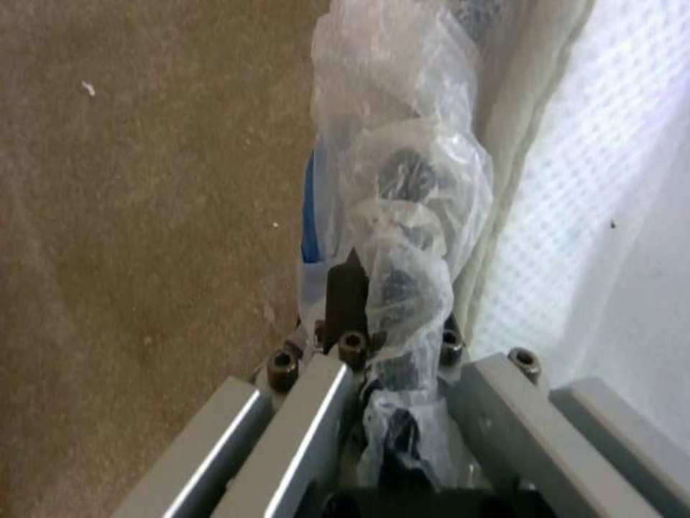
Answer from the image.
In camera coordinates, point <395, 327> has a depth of 10.6 cm.
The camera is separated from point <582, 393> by 8.7 cm.
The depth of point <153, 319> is 34.7 cm.
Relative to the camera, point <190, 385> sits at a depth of 34.1 cm.
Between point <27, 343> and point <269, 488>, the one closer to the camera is point <269, 488>.
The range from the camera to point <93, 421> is 31.7 cm.
